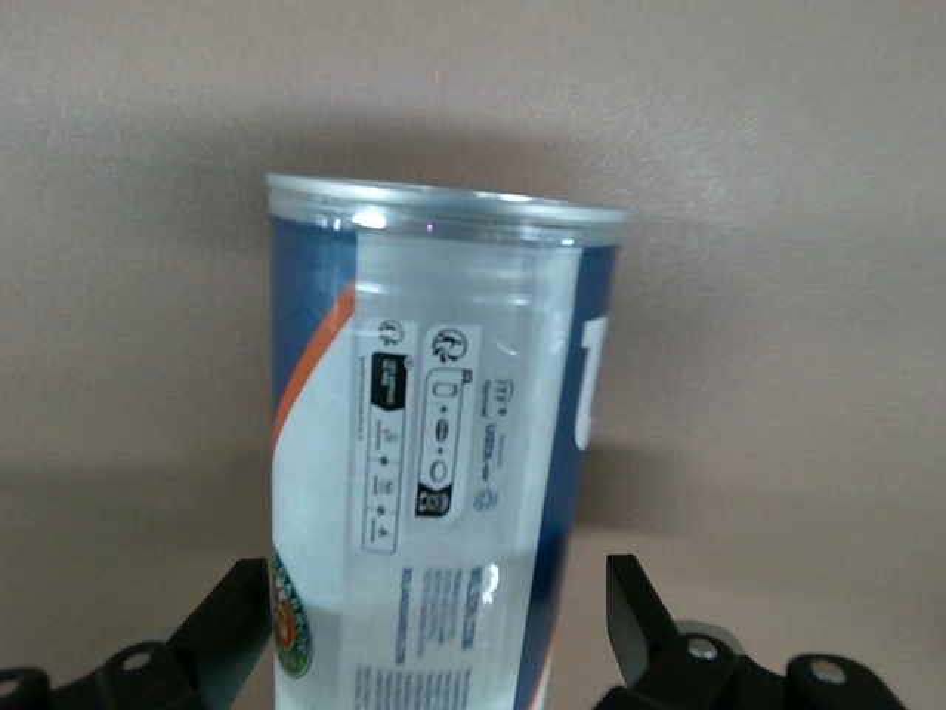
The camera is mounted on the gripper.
**The can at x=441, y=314 within 17 cm of the fingers' ends?**
yes

